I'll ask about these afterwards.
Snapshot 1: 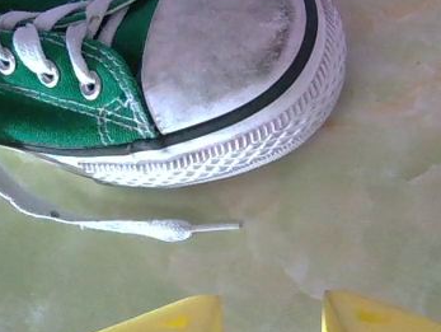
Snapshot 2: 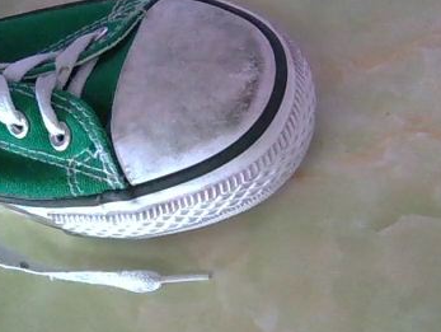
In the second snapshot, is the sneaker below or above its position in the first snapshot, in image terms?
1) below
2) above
1
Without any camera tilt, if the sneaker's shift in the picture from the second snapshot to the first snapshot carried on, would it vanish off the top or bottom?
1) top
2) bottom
1
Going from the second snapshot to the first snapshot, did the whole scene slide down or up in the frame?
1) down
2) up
2
